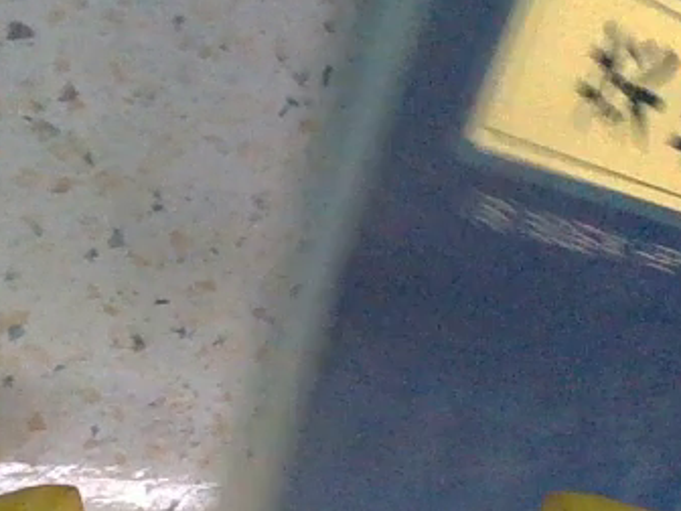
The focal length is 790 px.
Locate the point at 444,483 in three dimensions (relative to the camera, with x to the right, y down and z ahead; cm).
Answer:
(1.7, 3.7, 13.1)

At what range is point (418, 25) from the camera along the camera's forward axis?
0.356 feet

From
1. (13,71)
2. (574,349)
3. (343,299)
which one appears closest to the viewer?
(13,71)

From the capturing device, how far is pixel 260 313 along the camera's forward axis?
11.7 cm

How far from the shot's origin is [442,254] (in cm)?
11.9

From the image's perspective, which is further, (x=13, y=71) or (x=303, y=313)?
(x=303, y=313)

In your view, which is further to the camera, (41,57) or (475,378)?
(475,378)

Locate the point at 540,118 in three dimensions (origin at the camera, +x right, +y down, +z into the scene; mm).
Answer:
(30, -20, 118)

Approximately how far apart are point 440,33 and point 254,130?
2.9 centimetres

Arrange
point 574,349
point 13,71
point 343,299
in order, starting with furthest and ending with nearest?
point 574,349 > point 343,299 > point 13,71

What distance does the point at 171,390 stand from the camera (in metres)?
0.11

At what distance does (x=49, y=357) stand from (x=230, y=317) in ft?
0.09

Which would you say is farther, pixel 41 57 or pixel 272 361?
pixel 272 361

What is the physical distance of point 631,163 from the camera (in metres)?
0.13

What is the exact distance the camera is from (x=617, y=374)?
141mm

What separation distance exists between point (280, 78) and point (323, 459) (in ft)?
0.19

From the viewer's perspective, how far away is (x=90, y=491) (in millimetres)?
112

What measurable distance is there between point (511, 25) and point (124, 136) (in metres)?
0.06

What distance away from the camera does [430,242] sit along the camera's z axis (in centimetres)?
11.7

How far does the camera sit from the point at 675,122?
129 mm

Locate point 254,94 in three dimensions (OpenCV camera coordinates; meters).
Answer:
(-0.012, -0.022, 0.108)

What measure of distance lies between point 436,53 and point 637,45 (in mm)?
34

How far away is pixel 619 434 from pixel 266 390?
68 millimetres
